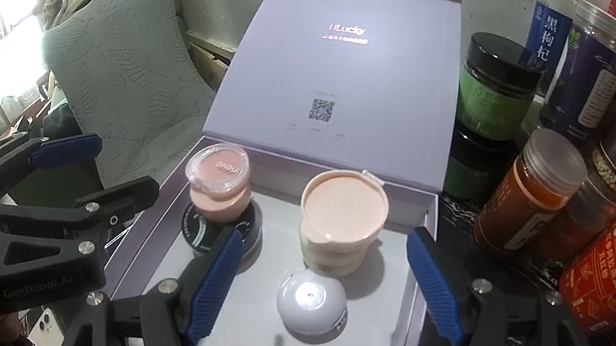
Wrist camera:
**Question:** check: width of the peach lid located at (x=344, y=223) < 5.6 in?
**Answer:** yes

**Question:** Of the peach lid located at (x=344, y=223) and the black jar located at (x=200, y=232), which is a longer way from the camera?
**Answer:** the black jar

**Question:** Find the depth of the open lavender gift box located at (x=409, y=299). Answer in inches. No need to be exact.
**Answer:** approximately 7 in

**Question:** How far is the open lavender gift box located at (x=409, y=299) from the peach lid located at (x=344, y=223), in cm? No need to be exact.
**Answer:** approximately 8 cm

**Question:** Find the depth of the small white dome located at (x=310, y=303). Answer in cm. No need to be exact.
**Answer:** approximately 17 cm

